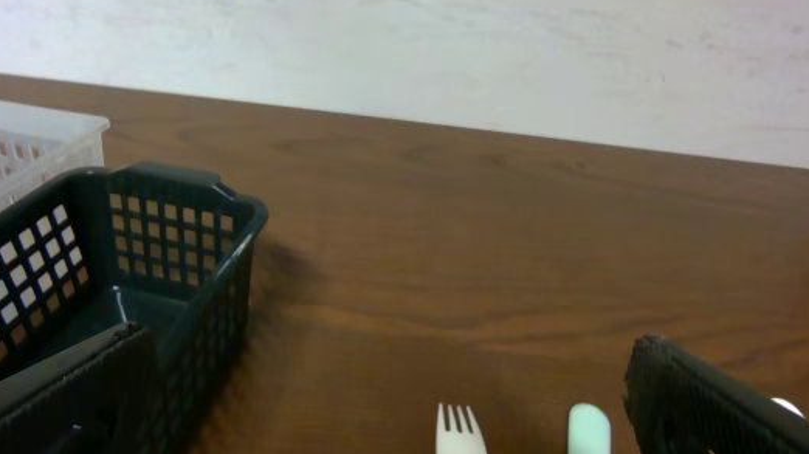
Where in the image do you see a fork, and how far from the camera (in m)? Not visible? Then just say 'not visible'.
<461, 434>, 0.266 m
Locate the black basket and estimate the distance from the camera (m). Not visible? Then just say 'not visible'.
<99, 295>, 0.327 m
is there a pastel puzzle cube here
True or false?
False
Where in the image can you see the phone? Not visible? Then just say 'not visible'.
not visible
